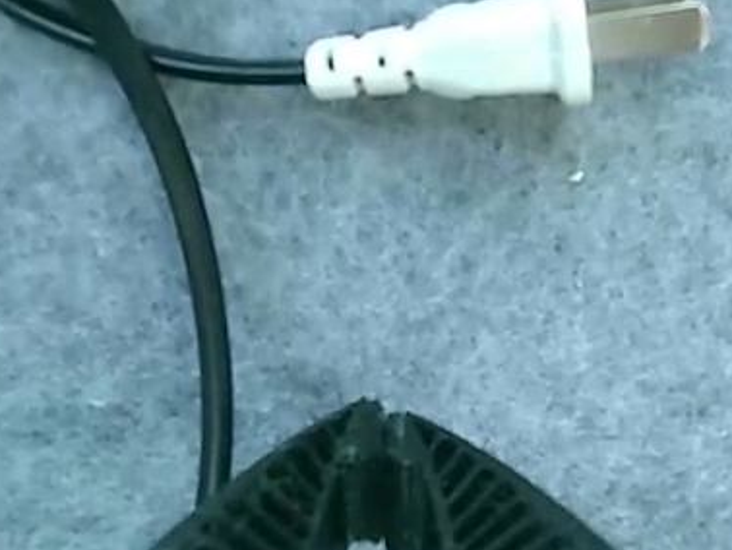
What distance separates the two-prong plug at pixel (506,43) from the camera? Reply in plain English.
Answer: The two-prong plug at pixel (506,43) lies at roughly 11.6 centimeters from the camera.
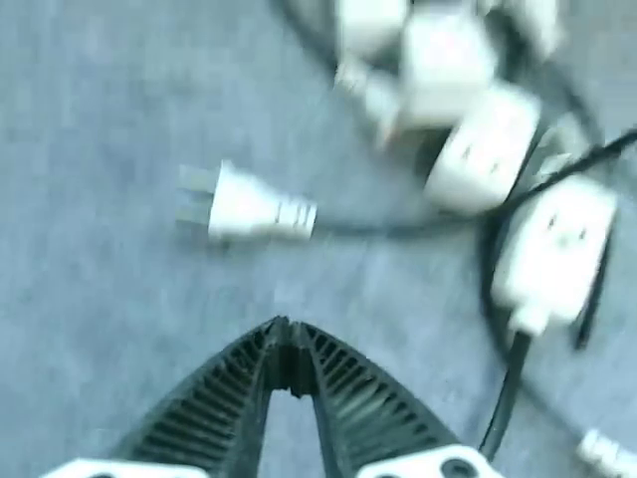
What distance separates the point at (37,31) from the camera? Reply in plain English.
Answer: The point at (37,31) lies at roughly 20.2 centimeters from the camera.
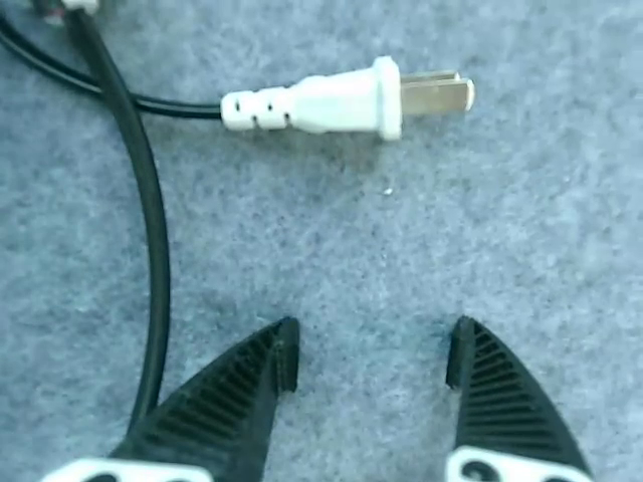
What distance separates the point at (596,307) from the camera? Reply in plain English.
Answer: The point at (596,307) lies at roughly 13.9 centimeters from the camera.
